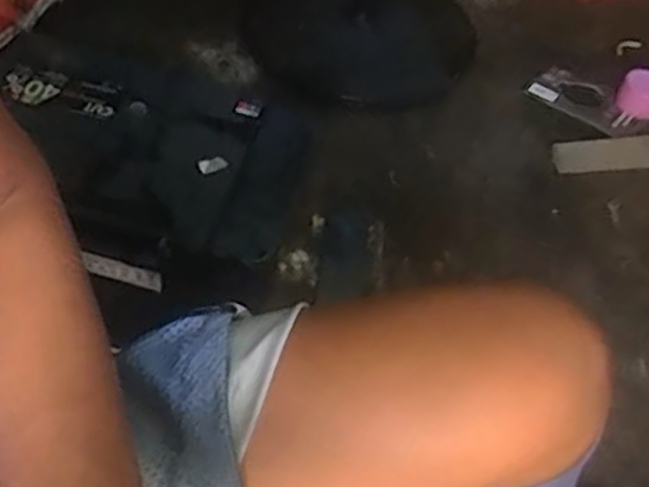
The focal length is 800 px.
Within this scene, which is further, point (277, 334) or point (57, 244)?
point (277, 334)

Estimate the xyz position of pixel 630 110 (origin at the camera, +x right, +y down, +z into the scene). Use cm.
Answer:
(48.0, -20.7, 127.7)

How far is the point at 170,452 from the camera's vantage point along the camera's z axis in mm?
372

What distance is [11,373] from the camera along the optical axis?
0.321 meters

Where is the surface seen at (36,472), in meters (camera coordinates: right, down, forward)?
(-0.108, 0.086, 0.297)

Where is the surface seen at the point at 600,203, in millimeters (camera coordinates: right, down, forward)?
(392, -57, 1148)

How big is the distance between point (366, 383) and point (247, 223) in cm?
52.8

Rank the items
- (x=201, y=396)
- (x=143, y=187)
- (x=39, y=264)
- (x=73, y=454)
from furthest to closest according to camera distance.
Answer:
(x=143, y=187) → (x=201, y=396) → (x=39, y=264) → (x=73, y=454)

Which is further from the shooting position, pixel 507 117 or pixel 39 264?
pixel 507 117

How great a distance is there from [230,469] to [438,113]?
94.2 centimetres

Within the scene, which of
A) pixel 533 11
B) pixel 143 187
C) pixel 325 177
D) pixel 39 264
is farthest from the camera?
pixel 533 11

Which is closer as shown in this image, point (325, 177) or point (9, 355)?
point (9, 355)

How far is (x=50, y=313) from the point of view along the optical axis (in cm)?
33.5

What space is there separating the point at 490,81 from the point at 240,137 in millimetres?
499

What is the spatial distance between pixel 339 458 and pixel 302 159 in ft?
1.992

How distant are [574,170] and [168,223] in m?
0.631

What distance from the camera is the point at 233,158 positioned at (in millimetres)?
945

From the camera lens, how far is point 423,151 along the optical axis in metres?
1.180

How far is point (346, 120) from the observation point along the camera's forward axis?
1218 millimetres

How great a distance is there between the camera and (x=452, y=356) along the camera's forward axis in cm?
37.2

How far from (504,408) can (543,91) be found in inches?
39.68

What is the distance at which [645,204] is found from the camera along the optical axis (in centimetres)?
113.5

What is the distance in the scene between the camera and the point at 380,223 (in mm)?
1059
